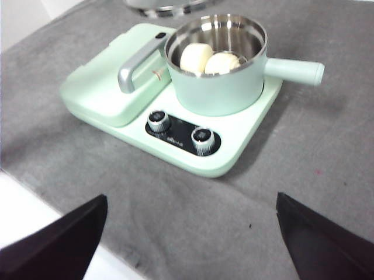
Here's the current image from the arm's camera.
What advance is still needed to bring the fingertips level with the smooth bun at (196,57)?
33.3 cm
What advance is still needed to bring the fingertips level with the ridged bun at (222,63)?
31.2 cm
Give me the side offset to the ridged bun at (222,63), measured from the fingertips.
Right by 4.6 cm
